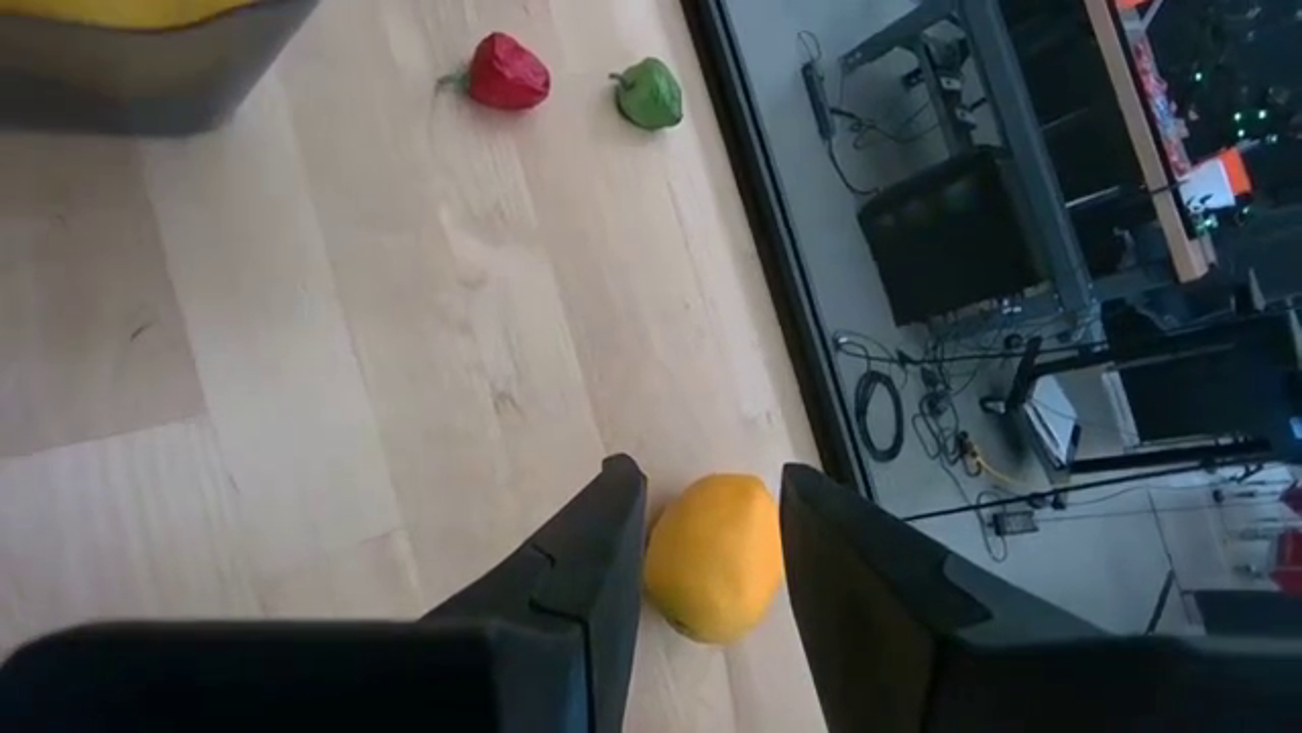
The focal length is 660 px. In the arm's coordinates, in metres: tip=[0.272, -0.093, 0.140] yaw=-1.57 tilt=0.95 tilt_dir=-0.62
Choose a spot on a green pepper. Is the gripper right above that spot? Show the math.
Green pepper: at (647, 92)
Where the gripper would land: (398, 548)
Error right in the picture ~ 0.087 m
Error up in the picture ~ 0.233 m
Picture right, in the arm's axes = (cos(yaw), sin(yaw)) = (cos(-1.57), sin(-1.57)) = (0.001, -1.000)
Picture up, in the arm's axes = (-sin(yaw), cos(yaw)) = (1.000, 0.001)
Move = error right * picture right + error up * picture up = 0.087 * (0.001, -1.000) + 0.233 * (1.000, 0.001) = (0.233, -0.087) m
Goal = tip + move = (0.272, -0.093) + (0.233, -0.087) = (0.505, -0.180) m
Distance to move = sqrt(0.233**2 + (-0.087)**2) = 0.249 m
Lined up (within 0.02 m)? 0.249 >= 0.02, so no
